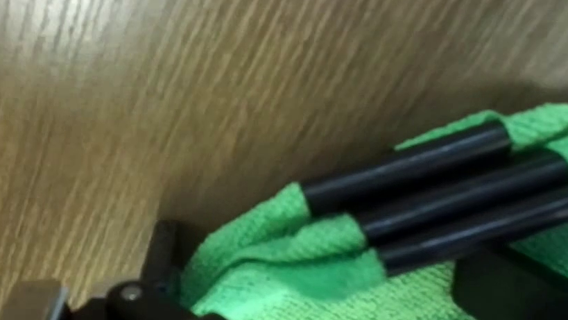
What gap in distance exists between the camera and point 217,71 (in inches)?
5.27

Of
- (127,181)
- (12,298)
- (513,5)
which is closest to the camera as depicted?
(12,298)

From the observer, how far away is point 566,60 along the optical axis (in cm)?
13.2

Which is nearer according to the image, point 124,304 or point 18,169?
point 124,304

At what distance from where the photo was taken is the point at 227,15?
128mm

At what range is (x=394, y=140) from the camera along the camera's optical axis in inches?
5.54

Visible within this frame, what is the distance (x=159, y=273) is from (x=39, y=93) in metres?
0.061

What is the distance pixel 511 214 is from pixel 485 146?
0.018 meters

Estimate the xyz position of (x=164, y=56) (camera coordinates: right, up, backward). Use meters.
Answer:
(-0.031, 0.027, -0.132)

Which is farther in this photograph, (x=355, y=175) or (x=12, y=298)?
(x=355, y=175)

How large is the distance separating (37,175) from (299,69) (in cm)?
8.4

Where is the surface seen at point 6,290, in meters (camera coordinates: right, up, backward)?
(-0.095, -0.045, -0.165)

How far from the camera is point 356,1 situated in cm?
12.7

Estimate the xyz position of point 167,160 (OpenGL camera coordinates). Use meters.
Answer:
(-0.034, 0.000, -0.144)

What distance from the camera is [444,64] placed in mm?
132

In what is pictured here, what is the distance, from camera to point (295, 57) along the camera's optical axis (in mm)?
133

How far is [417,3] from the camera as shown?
12.7cm

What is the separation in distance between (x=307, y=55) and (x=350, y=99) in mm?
16

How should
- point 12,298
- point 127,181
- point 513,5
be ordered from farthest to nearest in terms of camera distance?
point 127,181 > point 513,5 > point 12,298

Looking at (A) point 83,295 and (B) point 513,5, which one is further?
(A) point 83,295

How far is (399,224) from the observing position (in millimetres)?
131

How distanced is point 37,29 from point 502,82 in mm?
120

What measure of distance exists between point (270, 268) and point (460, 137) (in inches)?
2.32
